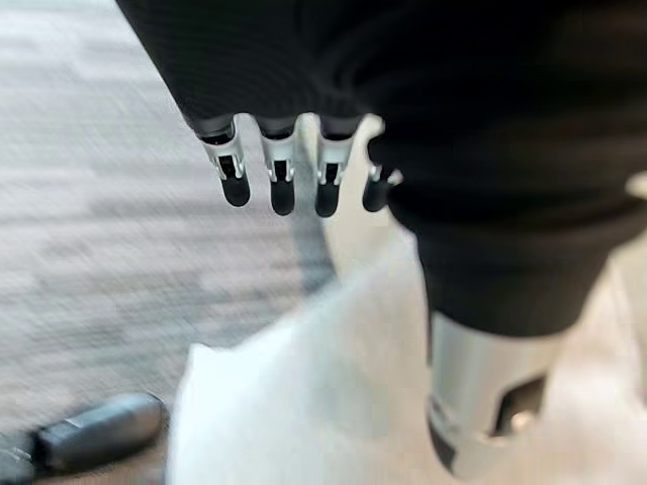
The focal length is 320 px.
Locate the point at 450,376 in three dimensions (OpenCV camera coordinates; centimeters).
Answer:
(3.0, 2.9, 7.9)

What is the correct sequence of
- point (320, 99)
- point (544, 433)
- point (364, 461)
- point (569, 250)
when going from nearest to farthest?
point (569, 250)
point (320, 99)
point (544, 433)
point (364, 461)

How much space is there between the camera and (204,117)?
3.98 inches

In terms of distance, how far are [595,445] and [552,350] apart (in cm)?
9.1

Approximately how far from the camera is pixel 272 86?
8.0cm

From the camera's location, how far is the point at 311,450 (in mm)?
175

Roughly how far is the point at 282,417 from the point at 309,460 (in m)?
0.030

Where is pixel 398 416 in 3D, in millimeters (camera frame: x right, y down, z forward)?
(35, 79, 162)

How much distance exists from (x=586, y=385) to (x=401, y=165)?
126 mm

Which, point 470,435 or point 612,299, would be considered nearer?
point 470,435

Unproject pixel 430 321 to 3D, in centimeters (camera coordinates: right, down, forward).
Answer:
(2.6, 1.5, 8.0)

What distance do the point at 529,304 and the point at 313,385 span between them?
6.04 inches

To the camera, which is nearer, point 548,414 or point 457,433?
point 457,433

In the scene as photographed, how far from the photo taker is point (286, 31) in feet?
0.201

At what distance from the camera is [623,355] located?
0.124 meters

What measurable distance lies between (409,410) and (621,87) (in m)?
0.156

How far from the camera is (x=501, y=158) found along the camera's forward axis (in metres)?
0.051

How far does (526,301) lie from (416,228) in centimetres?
2.5

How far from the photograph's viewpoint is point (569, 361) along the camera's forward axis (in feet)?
0.418

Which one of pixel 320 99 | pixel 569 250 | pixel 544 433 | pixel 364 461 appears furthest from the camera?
pixel 364 461

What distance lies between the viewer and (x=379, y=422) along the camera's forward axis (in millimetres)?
165

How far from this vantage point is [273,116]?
0.308 feet

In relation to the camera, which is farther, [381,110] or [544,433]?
[544,433]
